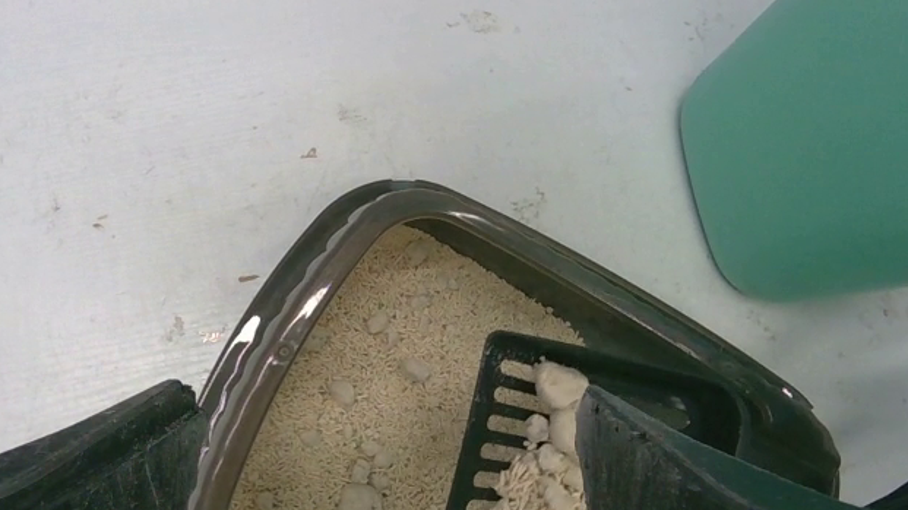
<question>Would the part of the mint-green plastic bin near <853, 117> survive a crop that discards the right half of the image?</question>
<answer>no</answer>
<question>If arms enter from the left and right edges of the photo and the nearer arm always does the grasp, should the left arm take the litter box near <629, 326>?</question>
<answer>no</answer>
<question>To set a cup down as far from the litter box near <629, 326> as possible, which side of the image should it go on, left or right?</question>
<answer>left</answer>
